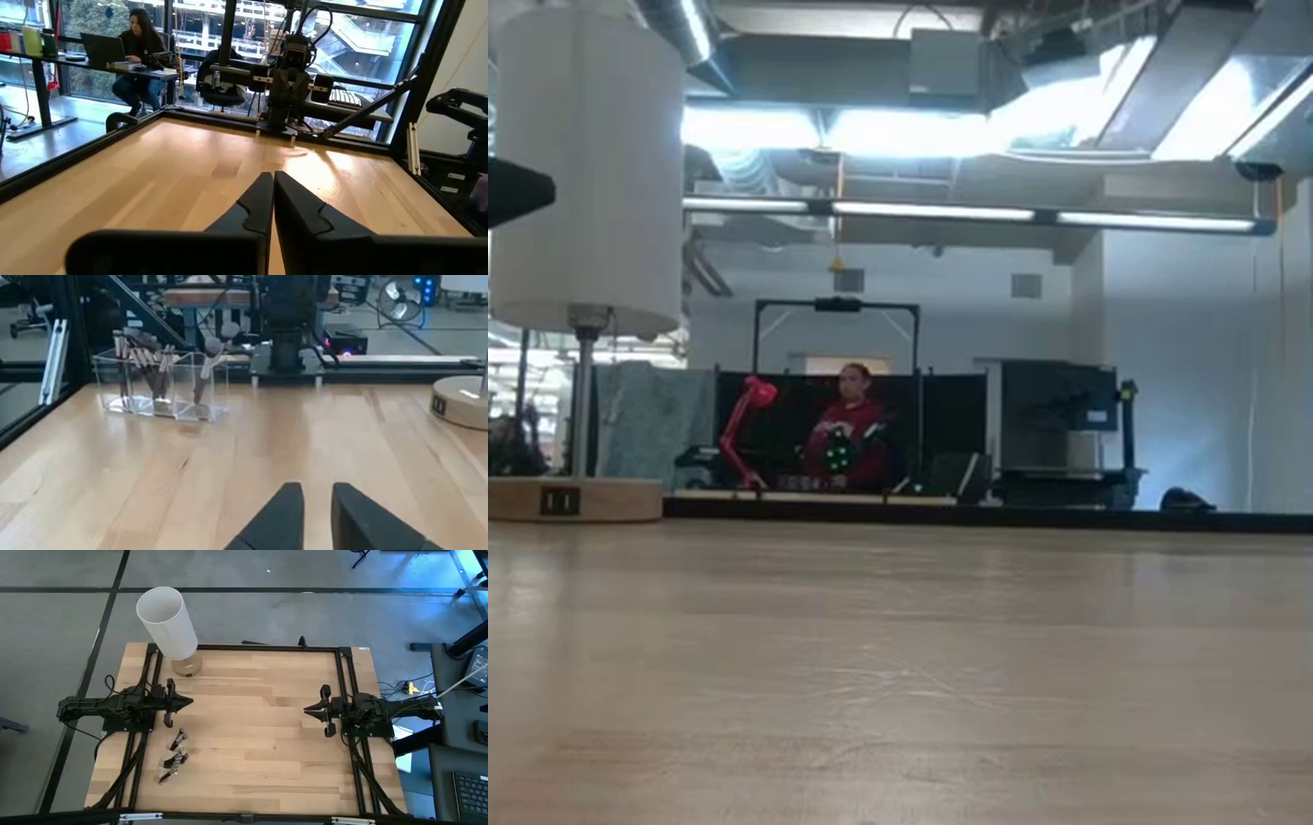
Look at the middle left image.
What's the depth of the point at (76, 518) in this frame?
0.405 meters.

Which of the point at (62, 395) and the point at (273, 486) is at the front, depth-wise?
The point at (273, 486).

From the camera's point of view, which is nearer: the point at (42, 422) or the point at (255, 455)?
The point at (255, 455).

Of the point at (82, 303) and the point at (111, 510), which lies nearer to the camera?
The point at (111, 510).

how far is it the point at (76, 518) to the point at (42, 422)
0.262 meters.

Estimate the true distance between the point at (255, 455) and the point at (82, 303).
0.413 meters.

